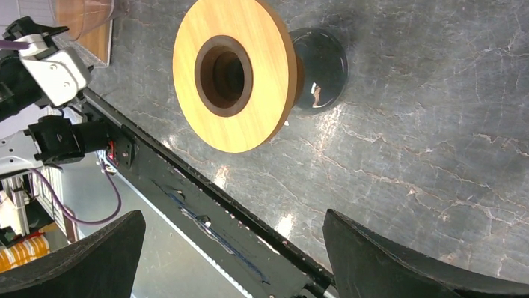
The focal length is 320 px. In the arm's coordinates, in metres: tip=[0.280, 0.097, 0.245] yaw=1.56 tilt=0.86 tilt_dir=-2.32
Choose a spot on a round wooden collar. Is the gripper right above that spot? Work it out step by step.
Round wooden collar: at (242, 30)
Where the gripper would land: (389, 134)
Offset right in the image ≈ -0.070 m
Offset up in the image ≈ 0.089 m
Image right, in the arm's axes = (cos(yaw), sin(yaw)) = (cos(1.56), sin(1.56)) = (0.011, 1.000)
Image up, in the arm's axes = (-sin(yaw), cos(yaw)) = (-1.000, 0.011)
Move = offset right · image right + offset up · image up = -0.070 · (0.011, 1.000) + 0.089 · (-1.000, 0.011) = (-0.090, -0.069) m
Target = tip + move = (0.280, 0.097) + (-0.090, -0.069) = (0.190, 0.028) m
Length of the move = √((-0.090)² + (-0.069)²) = 0.113 m
Lined up (within 0.02 m)? 0.113 ≥ 0.02, so no
